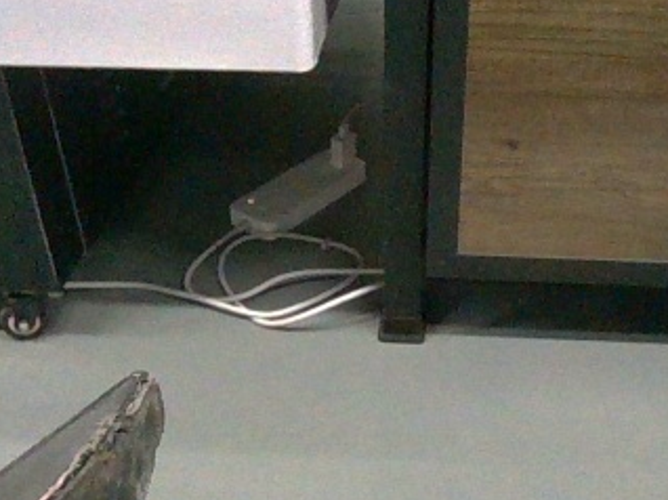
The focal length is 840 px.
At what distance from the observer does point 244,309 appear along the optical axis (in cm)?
98.9

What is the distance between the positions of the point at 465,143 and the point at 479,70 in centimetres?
7.5

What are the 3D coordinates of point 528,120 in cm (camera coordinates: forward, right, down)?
(76.0, 18.0, -12.0)

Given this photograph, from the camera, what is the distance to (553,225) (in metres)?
0.82

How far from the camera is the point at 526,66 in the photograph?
73.4 cm

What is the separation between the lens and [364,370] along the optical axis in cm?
93.0

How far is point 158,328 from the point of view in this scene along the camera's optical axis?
3.310ft

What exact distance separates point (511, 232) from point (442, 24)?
0.23 meters

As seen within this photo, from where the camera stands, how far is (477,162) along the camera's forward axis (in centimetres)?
79.3

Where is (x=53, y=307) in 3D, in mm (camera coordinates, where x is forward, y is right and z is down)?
(1051, -337, 69)

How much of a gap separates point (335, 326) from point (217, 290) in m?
0.15

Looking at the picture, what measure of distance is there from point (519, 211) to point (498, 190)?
3.2 cm

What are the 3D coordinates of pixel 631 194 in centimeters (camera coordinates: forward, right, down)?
(78.6, 28.8, -5.4)

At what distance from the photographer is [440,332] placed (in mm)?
973

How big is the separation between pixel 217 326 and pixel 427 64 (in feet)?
1.38

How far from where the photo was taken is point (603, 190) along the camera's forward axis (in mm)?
789

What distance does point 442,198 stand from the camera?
2.682ft
